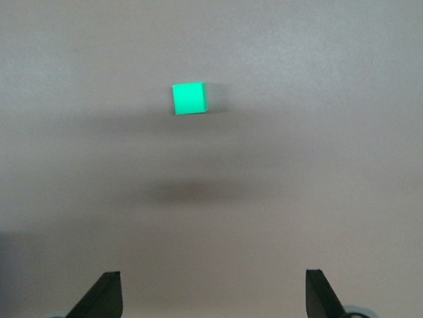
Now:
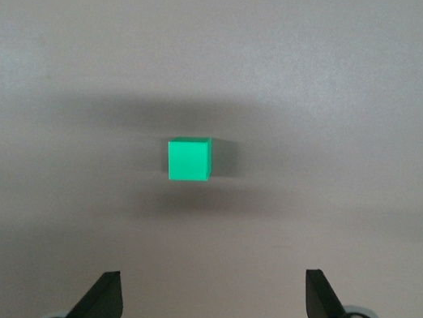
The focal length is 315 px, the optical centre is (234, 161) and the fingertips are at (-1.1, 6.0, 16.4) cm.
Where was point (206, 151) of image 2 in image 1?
[201, 89]
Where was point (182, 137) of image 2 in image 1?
[183, 82]
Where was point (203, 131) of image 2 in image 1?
[199, 78]
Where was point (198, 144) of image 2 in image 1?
[195, 84]
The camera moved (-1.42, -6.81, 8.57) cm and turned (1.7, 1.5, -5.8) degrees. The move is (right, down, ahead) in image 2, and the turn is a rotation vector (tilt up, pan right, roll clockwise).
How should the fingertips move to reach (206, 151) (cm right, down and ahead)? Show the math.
Same point in image 1: (201, 89)
Lens distortion: small
With the camera's turn undone = (201, 89) rotated by (-1.7, -1.5, 5.8) degrees = (200, 95)
Disparity in y = 95 − 151 = -56 px
Pixels from centre = 95 − 161 = -66 px
Depth = (focal length × move down − pixels from centre × move ahead) ÷ disparity = (315 × (-6.81) − (-66) × 8.57) ÷ (-56) = (-2145.15 − (-565.62)) ÷ (-56) = -1579.53 ÷ (-56) = 28.2 cm
Right of the camera = (x − centre x) × depth ÷ focal length = (206 − 234) × 28.2 ÷ 315 = -2.5 cm
Down from the camera = (y − centre y) × depth ÷ focal length = (151 − 161) × 28.2 ÷ 315 = -0.9 cm
From the fingertips = (right, down, depth) − fingertips = (-2.5, -0.9, 28.2) − (-1.1, 6.0, 16.4) = (-1.4, -6.9, 11.8) cm
Between the fingers? no
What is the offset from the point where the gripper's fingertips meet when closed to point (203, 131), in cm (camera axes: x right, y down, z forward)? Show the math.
Same point in image 1: (199, 78)
Lens distortion: small
With the camera's turn undone = (199, 78) rotated by (-1.7, -1.5, 5.8) degrees = (199, 84)
Disparity in y = 84 − 131 = -47 px
Pixels from centre = 84 − 161 = -77 px
Depth = (focal length × move down − pixels from centre × move ahead) ÷ disparity = (315 × (-6.81) − (-77) × 8.57) ÷ (-47) = (-2145.15 − (-659.89)) ÷ (-47) = -1485.26 ÷ (-47) = 31.6 cm
Right of the camera = (x − centre x) × depth ÷ focal length = (203 − 234) × 31.6 ÷ 315 = -3.1 cm
Down from the camera = (y − centre y) × depth ÷ focal length = (131 − 161) × 31.6 ÷ 315 = -3.0 cm
From the fingertips = (right, down, depth) − fingertips = (-3.1, -3.0, 31.6) − (-1.1, 6.0, 16.4) = (-2.0, -9.0, 15.2) cm
Between the fingers? no
